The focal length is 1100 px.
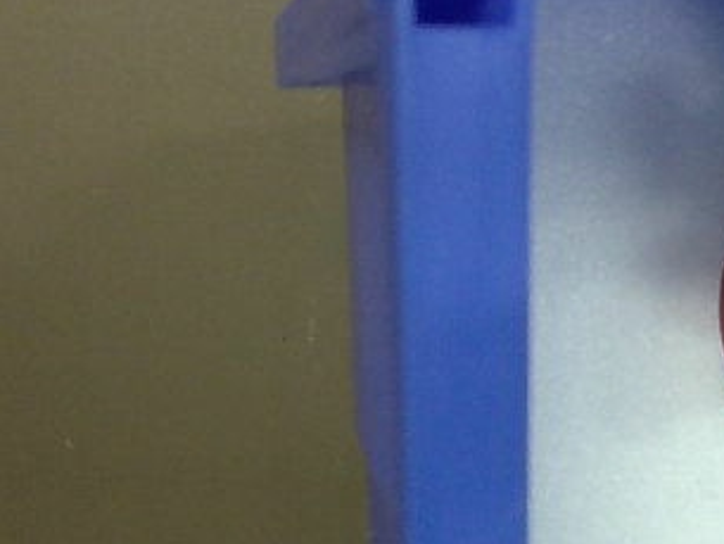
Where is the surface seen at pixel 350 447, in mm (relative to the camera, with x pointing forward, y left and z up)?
(314, 3, -51)

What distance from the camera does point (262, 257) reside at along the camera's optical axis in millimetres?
306

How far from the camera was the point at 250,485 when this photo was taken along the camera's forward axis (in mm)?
318

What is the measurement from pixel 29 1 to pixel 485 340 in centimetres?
24.5

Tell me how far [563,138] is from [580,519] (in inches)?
3.25

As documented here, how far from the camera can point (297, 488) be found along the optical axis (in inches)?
12.48

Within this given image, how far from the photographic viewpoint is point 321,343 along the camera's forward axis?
308 mm

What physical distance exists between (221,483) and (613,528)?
4.96 inches

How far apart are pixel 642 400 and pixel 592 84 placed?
6.8 centimetres

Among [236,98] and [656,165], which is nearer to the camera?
[656,165]

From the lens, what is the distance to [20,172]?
1.016ft

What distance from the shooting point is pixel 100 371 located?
0.318 m

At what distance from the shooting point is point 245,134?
30.0 cm

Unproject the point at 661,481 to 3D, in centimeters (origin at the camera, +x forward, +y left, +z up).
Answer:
(23.8, -6.6, -4.6)

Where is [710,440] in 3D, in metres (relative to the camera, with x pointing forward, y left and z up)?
(0.238, -0.077, -0.037)

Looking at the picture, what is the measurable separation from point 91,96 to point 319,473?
123 millimetres

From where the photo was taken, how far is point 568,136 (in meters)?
0.228

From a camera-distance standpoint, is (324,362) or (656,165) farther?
(324,362)

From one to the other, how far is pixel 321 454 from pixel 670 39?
153mm

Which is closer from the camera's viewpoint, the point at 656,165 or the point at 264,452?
the point at 656,165

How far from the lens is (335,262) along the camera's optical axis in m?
0.304
